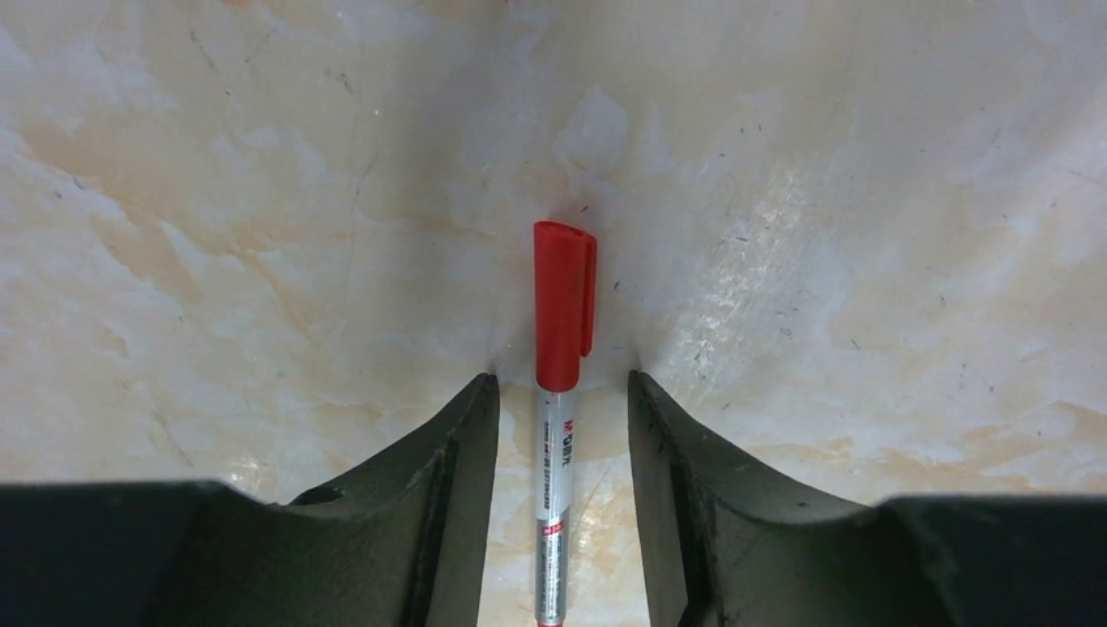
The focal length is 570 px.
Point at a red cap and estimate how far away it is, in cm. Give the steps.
Position in the image: (563, 242)
Endpoints: (535, 306), (594, 306)
Apparent size = 594 - 535 = 59 px
Physical size ≈ 1.4 cm
Depth = focal length * physical size / apparent size = 570 * 1.4 / 59 = 13.5 cm
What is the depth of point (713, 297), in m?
0.139
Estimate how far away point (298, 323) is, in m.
0.145
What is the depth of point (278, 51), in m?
0.116
